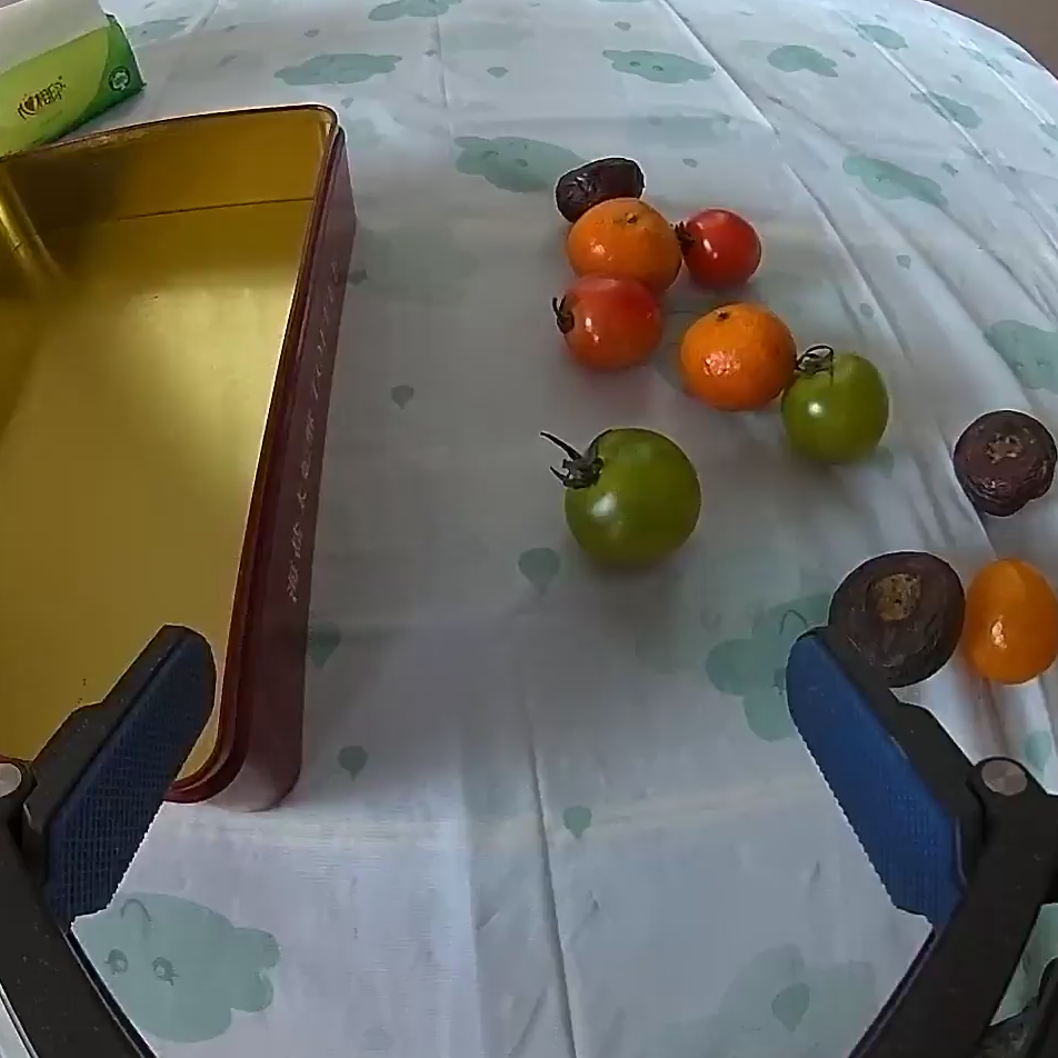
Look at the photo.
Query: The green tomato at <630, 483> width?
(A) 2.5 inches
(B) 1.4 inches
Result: B
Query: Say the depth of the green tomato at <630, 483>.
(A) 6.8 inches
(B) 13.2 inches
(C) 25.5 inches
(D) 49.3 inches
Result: A
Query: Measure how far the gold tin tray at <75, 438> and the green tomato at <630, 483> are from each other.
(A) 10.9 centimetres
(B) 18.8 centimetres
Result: B
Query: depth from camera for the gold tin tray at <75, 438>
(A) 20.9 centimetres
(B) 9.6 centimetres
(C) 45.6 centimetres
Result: A
